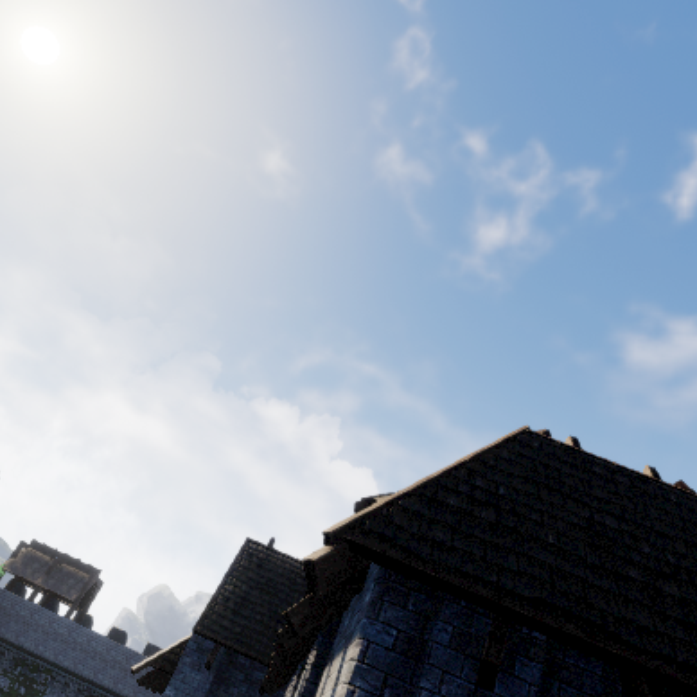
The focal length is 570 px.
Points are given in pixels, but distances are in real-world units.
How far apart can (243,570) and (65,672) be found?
30010mm

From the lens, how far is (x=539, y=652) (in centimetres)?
517

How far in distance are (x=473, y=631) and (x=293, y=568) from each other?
1406 centimetres

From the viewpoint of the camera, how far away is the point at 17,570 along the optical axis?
1628 inches

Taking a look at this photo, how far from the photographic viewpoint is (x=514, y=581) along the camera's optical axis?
5391mm

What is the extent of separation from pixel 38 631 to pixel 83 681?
468 centimetres

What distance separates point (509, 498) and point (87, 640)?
42368 mm

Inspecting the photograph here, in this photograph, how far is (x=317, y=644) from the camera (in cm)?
790

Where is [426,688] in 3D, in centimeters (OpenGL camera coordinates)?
(65, -287, -488)

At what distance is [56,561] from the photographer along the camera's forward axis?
4256cm

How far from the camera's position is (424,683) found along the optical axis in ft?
16.1

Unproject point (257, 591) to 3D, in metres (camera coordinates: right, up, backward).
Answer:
(-2.69, -7.20, -16.94)

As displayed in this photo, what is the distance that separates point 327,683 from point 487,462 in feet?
10.4

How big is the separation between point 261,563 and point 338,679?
13.2 metres

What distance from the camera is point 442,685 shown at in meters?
4.92

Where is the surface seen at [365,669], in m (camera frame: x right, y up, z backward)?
(0.14, -2.82, -5.08)

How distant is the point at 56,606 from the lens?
44.0 metres

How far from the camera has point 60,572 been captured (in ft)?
140
